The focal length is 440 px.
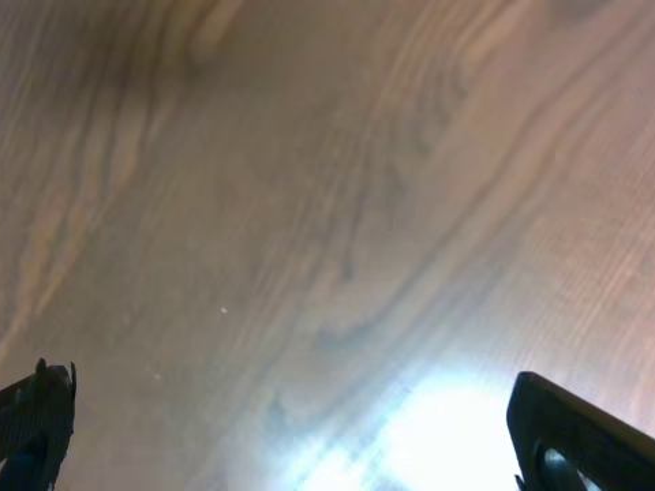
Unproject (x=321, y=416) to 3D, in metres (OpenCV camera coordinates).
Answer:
(-0.005, 0.128, 0.333)

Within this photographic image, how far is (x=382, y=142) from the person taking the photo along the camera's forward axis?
0.336 metres

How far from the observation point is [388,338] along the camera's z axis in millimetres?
338

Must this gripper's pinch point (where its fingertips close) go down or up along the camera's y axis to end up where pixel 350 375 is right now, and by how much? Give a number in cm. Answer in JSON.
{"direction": "down", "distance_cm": 6.3}

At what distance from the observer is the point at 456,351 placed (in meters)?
0.344

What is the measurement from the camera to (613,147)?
35.6 cm

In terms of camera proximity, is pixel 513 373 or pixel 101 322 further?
pixel 513 373

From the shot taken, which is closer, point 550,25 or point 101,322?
point 101,322

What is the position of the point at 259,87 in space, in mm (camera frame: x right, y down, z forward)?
(-51, -117, 326)

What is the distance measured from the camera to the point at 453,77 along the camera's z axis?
0.342 metres

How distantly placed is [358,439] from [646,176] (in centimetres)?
29.8

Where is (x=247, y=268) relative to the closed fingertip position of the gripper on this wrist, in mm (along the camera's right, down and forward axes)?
(-51, -18, 231)

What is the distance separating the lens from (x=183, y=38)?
32.0 cm

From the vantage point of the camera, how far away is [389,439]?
13.33 inches

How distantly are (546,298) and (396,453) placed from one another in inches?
6.46

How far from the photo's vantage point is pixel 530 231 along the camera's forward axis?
34.9cm

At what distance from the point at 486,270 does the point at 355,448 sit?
166 mm

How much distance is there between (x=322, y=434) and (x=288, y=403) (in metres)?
0.035

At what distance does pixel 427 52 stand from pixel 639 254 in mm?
224

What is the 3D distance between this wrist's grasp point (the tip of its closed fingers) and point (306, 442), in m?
0.263

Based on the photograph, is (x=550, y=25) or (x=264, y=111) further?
(x=550, y=25)

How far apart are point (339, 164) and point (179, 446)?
0.242m

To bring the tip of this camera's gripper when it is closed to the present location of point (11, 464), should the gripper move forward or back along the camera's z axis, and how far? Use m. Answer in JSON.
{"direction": "back", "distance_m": 0.017}

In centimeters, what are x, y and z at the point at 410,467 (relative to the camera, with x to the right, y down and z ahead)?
(6.2, 16.8, 34.0)

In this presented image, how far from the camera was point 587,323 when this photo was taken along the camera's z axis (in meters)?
0.355
